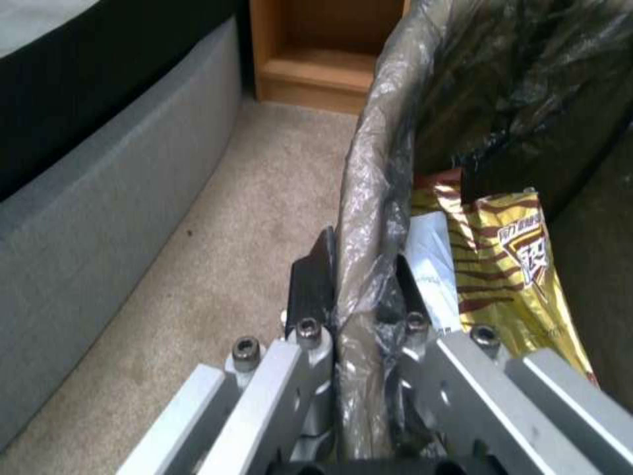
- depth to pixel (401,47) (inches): 5.5
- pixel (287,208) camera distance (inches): 26.7
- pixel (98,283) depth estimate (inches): 17.8
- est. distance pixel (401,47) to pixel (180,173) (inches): 21.6
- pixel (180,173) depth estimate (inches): 23.8
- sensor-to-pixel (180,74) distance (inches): 23.0
